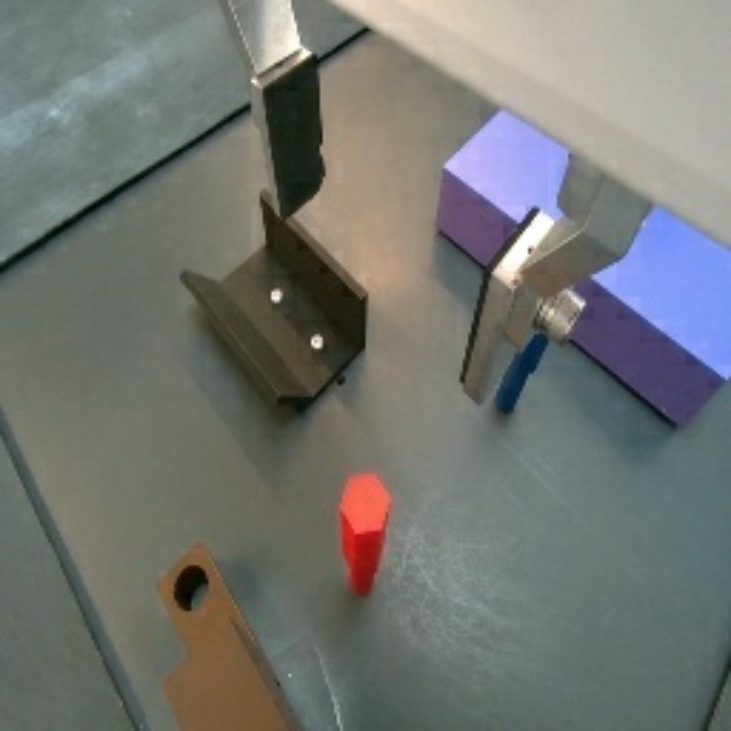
### Distance, the surface at (461, 578) to the blue peg @ (521, 366) (centimetres)? Round it. If something is missing from the image, reply "NOT_FOUND".
About 11 centimetres.

### Need depth of the dark fixture from the camera. I need it in centimetres. Round it. If something is missing from the image, reply "NOT_FOUND".
About 36 centimetres.

